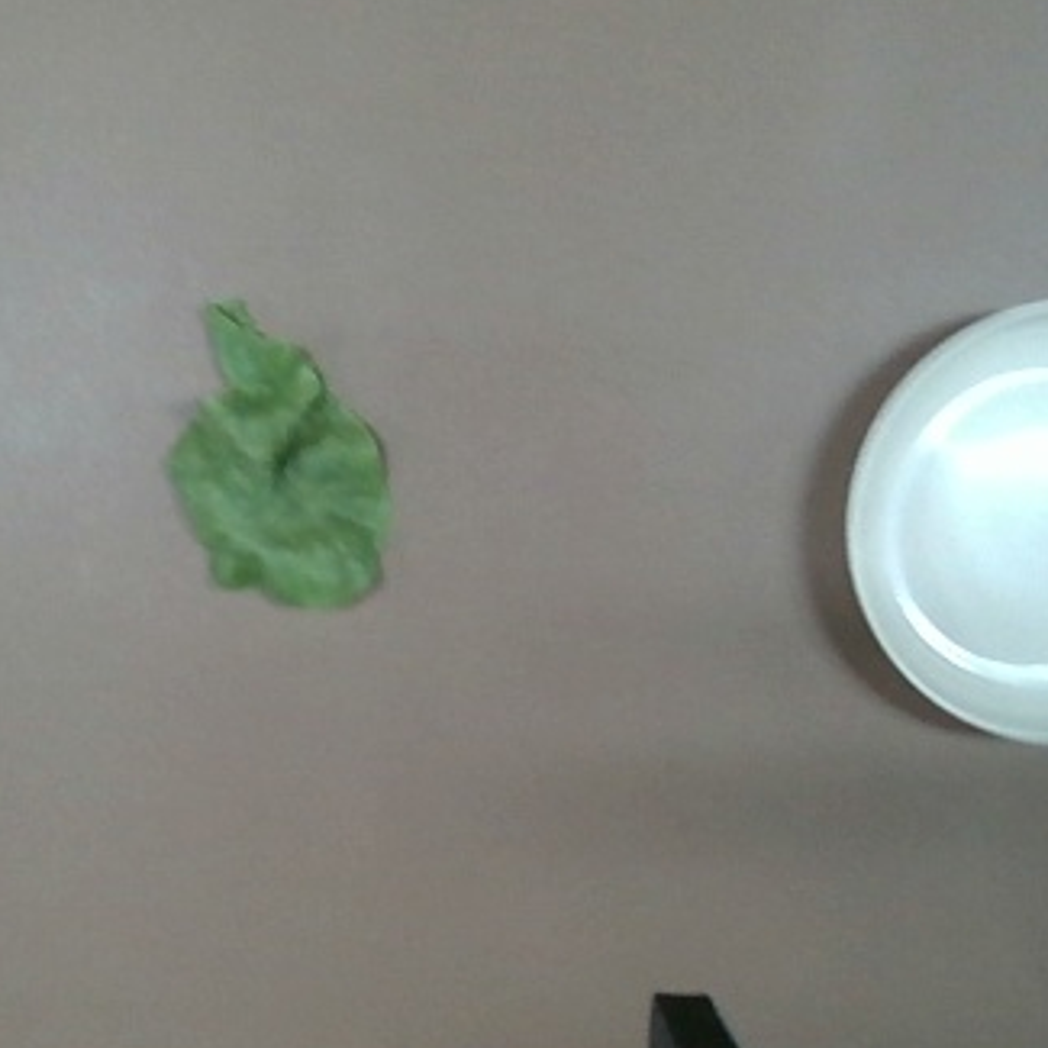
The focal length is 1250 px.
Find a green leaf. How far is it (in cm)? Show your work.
Position in the image: (275, 469)
Opposite edges: (254, 589), (314, 364)
Apparent size = sqrt((314 - 254)^2 + (589 - 364)^2) = 233 px
True size ≈ 10.8 cm
Depth = focal length * true size / apparent size = 1250 * 10.8 / 233 = 57.9 cm
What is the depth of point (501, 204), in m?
0.57
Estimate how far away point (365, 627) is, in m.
0.59
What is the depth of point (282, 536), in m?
0.58
